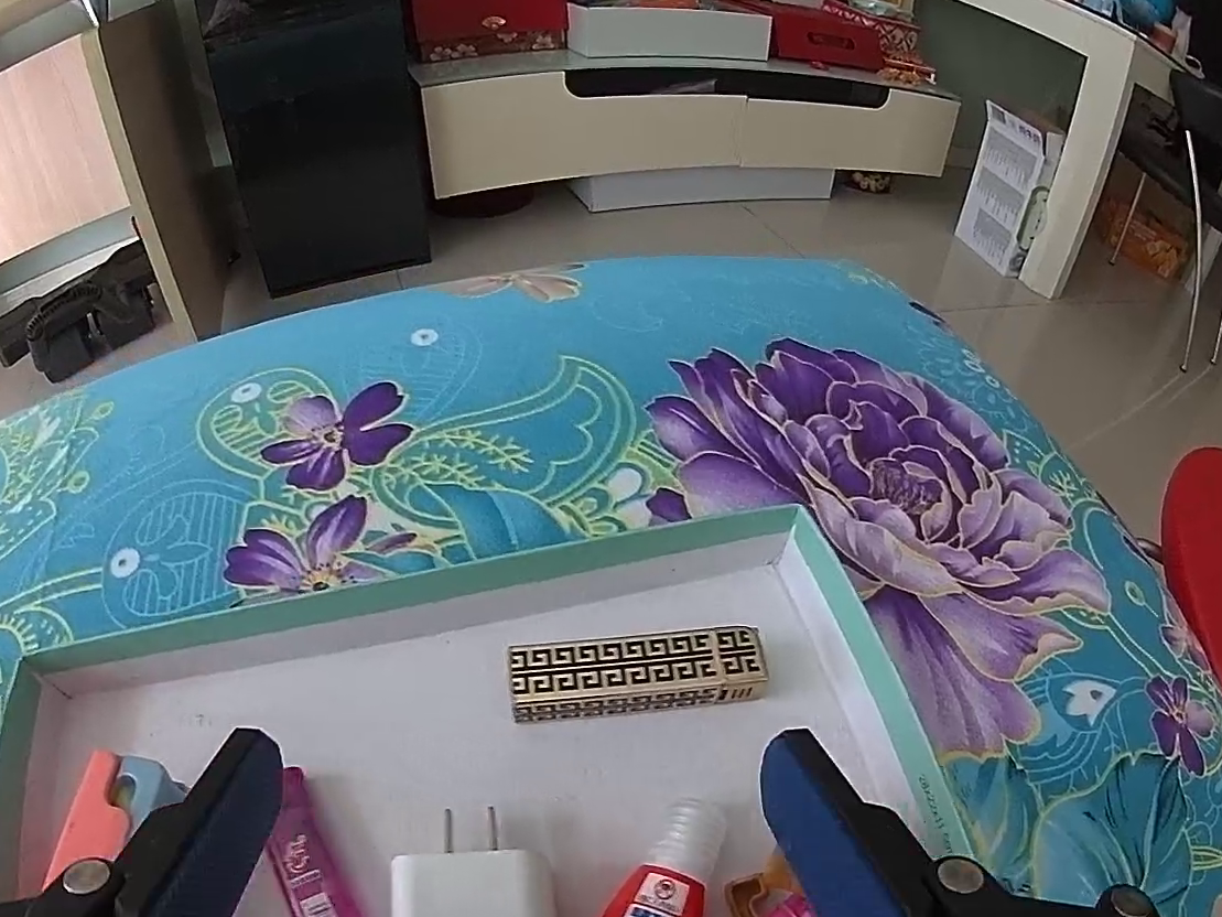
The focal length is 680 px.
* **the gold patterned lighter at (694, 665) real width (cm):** 2.4
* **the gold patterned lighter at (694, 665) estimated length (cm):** 8.0
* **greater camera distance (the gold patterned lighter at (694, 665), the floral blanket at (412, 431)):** floral blanket
